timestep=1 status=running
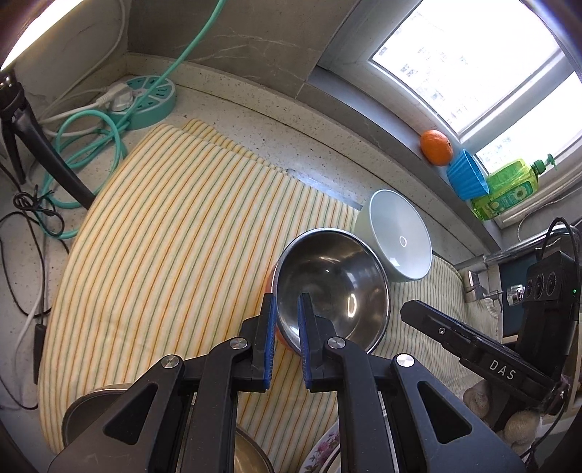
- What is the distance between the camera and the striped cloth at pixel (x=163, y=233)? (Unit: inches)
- Roughly 7.1 inches
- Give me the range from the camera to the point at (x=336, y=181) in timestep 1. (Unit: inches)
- Roughly 13.5 inches
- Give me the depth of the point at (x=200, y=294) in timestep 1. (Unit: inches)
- Roughly 6.9 inches
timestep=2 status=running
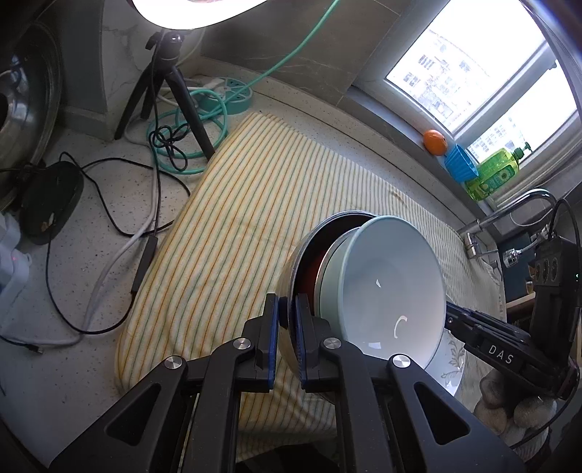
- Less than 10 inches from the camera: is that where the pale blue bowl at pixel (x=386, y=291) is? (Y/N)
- Y
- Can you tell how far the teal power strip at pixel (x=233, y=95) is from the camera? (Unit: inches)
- Roughly 12.9 inches
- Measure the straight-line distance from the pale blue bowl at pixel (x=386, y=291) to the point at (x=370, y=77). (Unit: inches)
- Roughly 22.4 inches
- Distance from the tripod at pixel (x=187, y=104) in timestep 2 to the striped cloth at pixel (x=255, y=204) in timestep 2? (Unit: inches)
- Roughly 6.1 inches
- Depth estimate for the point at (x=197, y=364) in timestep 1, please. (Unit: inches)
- Roughly 2.7 inches
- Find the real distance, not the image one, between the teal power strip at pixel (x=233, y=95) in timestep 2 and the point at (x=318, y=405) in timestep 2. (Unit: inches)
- Roughly 18.9 inches
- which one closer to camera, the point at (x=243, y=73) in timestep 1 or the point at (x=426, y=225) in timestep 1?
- The point at (x=243, y=73) in timestep 1
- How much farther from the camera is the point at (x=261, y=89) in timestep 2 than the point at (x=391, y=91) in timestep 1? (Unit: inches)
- 3.5 inches
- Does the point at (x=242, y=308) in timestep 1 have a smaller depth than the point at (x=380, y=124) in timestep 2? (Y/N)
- Y
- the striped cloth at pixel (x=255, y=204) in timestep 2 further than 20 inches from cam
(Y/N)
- N
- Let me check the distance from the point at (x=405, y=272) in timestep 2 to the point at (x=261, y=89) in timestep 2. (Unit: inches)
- Roughly 19.2 inches
